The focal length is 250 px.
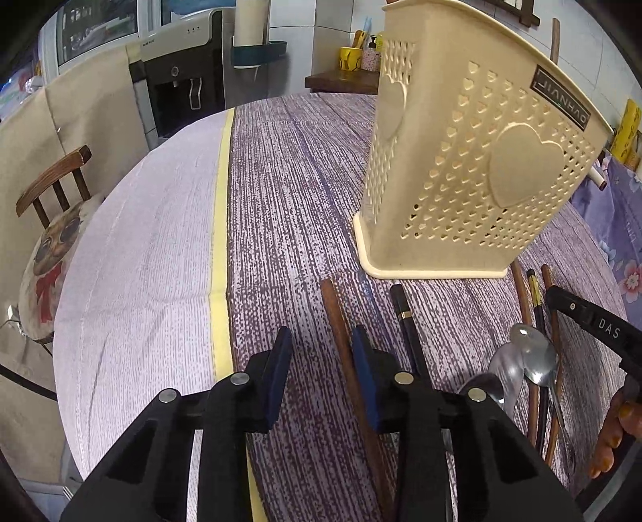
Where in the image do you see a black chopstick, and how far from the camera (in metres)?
[405, 321], 0.137 metres

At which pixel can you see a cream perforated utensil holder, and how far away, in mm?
[474, 180], 92 mm

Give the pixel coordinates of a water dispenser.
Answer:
(180, 80)

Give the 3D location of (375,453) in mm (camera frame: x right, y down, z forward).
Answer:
(26, 90, 95)

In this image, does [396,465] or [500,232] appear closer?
[396,465]

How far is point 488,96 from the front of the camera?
5.7cm

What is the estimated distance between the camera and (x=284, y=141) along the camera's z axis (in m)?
0.257

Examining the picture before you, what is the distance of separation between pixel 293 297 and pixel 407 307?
0.226 feet

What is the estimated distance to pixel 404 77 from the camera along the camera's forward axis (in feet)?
0.236

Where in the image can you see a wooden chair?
(56,174)

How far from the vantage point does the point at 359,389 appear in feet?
0.375

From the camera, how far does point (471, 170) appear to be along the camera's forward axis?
8.8cm

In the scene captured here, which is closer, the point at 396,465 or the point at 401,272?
the point at 396,465

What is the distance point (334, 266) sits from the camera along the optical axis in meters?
0.159

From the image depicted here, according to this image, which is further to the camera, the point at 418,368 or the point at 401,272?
the point at 401,272

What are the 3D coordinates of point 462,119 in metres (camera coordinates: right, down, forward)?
(0.052, -0.056, 0.068)

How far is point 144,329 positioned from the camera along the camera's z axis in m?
0.120

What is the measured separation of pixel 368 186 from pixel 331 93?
0.408 m

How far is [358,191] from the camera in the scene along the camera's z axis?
0.207 meters

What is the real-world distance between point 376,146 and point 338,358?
0.392 feet

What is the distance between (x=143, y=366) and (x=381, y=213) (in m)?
0.160
